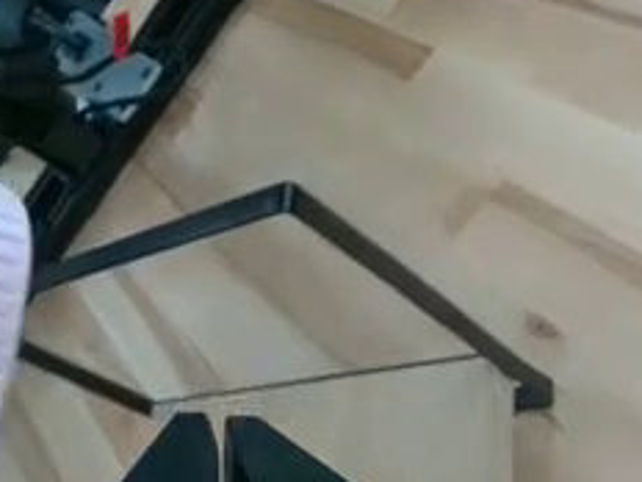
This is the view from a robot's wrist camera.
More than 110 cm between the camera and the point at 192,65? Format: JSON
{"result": false}
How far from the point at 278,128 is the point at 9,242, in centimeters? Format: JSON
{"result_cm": 42.1}
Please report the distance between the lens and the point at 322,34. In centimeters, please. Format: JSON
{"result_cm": 59.8}
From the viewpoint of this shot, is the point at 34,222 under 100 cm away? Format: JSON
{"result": true}
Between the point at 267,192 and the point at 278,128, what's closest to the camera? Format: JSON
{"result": "point at 267,192"}
